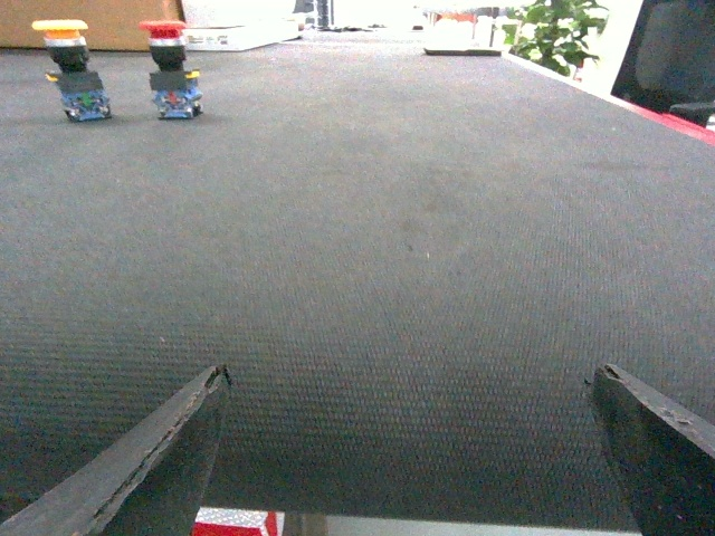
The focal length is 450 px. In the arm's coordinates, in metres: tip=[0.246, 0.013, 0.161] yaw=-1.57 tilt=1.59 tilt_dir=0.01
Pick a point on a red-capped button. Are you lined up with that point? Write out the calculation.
Red-capped button: pixel (170, 69)
Going straight down, the gripper lands at: (401, 447)
Error right in the picture ≈ -0.186 m
Error up in the picture ≈ 0.346 m
Picture right, in the arm's axes = (cos(yaw), sin(yaw)) = (cos(-1.57), sin(-1.57)) = (0.001, -1.000)
Picture up, in the arm's axes = (-sin(yaw), cos(yaw)) = (1.000, 0.001)
Move = error right × picture right + error up × picture up = -0.186 × (0.001, -1.000) + 0.346 × (1.000, 0.001) = (0.346, 0.186) m
New position = tip + move = (0.246, 0.013) + (0.346, 0.186) = (0.592, 0.199) m
Distance to move = √(0.346² + 0.186²) = 0.393 m
Lined up (within 0.02 m)? 0.393 ≥ 0.02, so no
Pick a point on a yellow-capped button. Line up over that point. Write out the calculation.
Yellow-capped button: pixel (69, 69)
Going straight down, the gripper lands at: (401, 447)
Error right in the picture ≈ -0.267 m
Error up in the picture ≈ 0.333 m
Picture right, in the arm's axes = (cos(yaw), sin(yaw)) = (cos(-1.57), sin(-1.57)) = (0.001, -1.000)
Picture up, in the arm's axes = (-sin(yaw), cos(yaw)) = (1.000, 0.001)
Move = error right × picture right + error up × picture up = -0.267 × (0.001, -1.000) + 0.333 × (1.000, 0.001) = (0.333, 0.267) m
New position = tip + move = (0.246, 0.013) + (0.333, 0.267) = (0.579, 0.280) m
Distance to move = √(0.333² + 0.267²) = 0.427 m
Lined up before moving (within 0.02 m)? 0.427 ≥ 0.02, so no
